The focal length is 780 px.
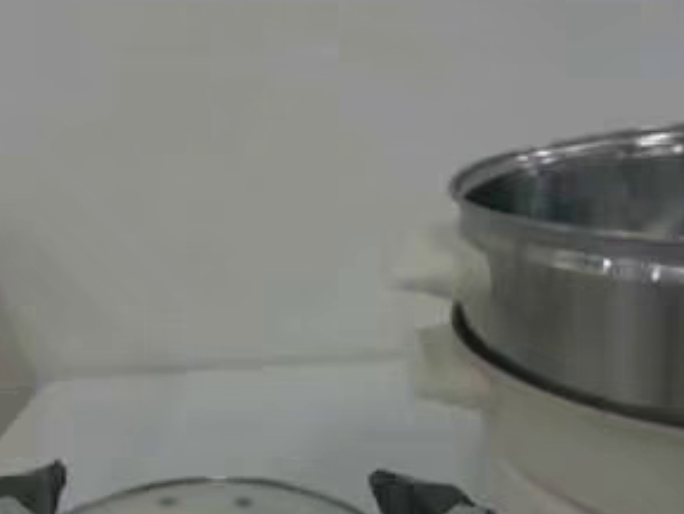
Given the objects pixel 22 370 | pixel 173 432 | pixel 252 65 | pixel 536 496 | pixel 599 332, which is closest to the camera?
pixel 599 332

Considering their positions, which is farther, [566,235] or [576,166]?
[576,166]

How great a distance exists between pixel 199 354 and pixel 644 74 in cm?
45.9

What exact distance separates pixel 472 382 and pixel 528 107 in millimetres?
370

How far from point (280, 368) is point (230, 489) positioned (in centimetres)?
19.7

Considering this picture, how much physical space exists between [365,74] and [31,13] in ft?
1.014

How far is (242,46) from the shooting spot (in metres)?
0.693

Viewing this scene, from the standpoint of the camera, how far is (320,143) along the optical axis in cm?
71.4

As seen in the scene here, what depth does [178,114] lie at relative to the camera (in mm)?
708

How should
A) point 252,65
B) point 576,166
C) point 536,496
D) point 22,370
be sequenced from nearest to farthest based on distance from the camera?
point 536,496 → point 576,166 → point 252,65 → point 22,370

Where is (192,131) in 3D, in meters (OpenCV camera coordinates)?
(-0.139, -0.115, 0.712)

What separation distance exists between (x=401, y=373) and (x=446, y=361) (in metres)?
0.309

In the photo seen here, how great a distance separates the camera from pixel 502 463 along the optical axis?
0.412m

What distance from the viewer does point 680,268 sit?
0.983 feet

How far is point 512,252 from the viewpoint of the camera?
36.0 centimetres

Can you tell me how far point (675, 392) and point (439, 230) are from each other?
0.155 meters

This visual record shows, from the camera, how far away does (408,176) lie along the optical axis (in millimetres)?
721

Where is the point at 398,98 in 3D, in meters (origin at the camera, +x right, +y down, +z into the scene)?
(0.045, -0.137, 0.703)

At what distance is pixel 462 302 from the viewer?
0.387m

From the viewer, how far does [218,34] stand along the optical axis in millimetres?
690

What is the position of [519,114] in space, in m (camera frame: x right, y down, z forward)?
(0.145, -0.119, 0.706)

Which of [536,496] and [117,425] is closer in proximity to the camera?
[536,496]

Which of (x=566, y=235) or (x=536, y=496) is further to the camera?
(x=536, y=496)
